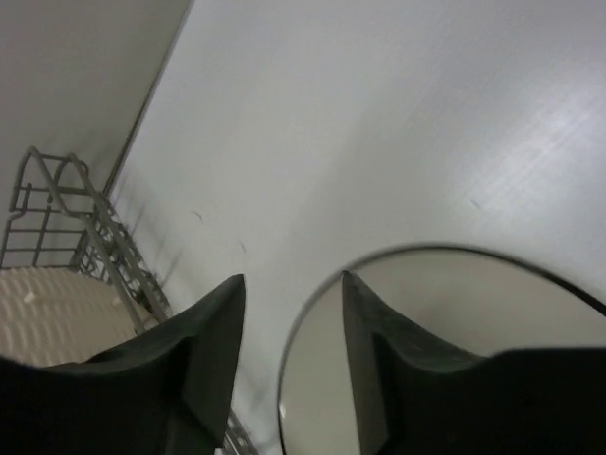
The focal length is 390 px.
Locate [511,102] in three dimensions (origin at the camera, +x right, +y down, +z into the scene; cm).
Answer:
(9.9, -5.9, 18.2)

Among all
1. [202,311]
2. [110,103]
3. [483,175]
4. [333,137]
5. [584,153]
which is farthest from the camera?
[110,103]

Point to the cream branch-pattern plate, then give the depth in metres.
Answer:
[463,328], 0.192 metres

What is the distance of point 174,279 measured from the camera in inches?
14.55

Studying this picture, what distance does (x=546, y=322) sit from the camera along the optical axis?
0.168m

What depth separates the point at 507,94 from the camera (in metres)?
0.184

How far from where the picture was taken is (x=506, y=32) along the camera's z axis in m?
0.184

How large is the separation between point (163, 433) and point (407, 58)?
0.711ft

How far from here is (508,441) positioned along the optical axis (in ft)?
0.115

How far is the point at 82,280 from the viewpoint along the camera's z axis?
11.95 inches

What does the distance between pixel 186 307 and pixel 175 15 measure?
0.295 metres

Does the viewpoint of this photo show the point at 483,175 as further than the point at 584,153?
Yes

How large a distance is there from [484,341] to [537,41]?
14.2 centimetres

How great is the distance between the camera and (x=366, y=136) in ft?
0.768

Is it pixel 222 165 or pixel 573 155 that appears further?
pixel 222 165

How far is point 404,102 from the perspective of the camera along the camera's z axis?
21.8 centimetres

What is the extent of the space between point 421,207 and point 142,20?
0.364 metres

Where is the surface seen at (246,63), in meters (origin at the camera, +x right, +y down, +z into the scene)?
(-0.046, -0.132, 0.314)
